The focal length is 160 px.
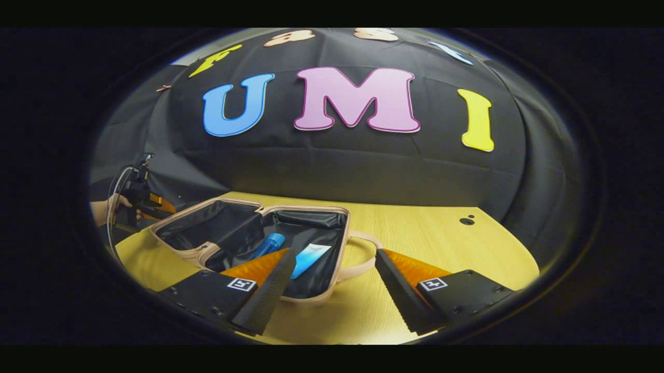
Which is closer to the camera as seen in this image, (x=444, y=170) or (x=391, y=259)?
(x=391, y=259)

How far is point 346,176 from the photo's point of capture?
502 mm

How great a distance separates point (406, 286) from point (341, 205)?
46.8 cm

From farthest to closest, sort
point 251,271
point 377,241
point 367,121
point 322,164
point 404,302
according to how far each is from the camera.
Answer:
point 322,164 > point 367,121 > point 377,241 > point 251,271 > point 404,302

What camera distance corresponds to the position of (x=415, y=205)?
0.519 m

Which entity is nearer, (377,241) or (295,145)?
(377,241)

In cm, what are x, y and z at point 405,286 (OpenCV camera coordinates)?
(4.6, 6.2, 7.5)

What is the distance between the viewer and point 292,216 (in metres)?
0.392

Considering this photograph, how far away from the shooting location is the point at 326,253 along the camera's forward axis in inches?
11.77

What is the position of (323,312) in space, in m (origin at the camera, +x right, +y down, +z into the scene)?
(-0.012, 0.186, 0.165)

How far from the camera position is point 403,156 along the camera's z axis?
1.402 feet

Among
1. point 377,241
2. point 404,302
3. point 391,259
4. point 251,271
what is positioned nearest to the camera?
point 404,302

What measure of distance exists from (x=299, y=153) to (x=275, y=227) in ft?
0.888

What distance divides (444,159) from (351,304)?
0.523 m

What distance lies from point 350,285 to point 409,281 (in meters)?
0.172

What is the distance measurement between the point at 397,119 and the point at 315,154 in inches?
11.10

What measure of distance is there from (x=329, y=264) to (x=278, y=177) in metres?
0.411

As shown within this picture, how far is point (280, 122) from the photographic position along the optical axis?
1.393 feet

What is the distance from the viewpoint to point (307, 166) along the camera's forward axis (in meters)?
0.503

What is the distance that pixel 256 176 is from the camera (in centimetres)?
56.5

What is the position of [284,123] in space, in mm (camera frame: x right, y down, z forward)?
(-154, -275, 426)

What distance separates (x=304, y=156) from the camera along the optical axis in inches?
19.05

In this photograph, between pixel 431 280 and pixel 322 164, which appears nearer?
pixel 431 280
